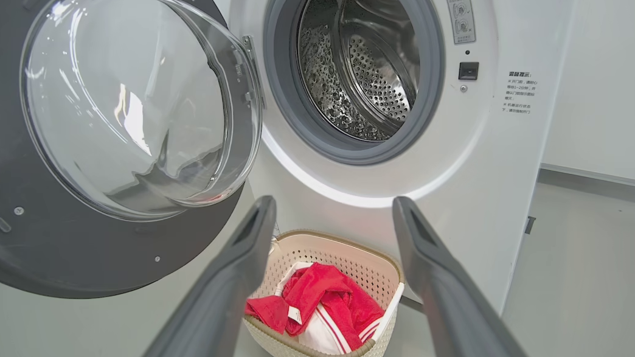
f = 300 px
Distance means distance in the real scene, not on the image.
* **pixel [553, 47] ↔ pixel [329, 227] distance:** 17.5 inches
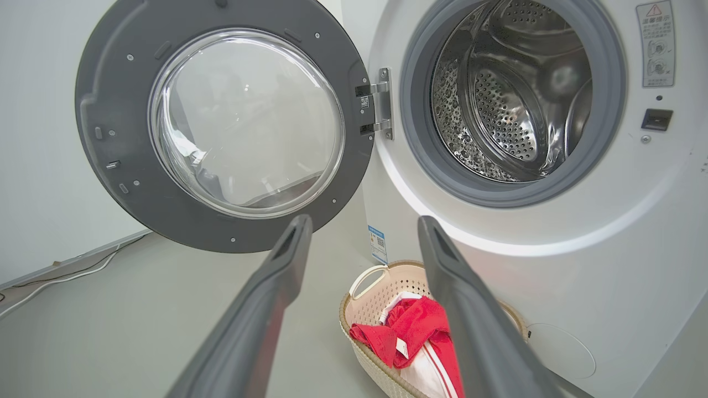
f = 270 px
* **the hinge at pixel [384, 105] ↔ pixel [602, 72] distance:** 13.2 inches
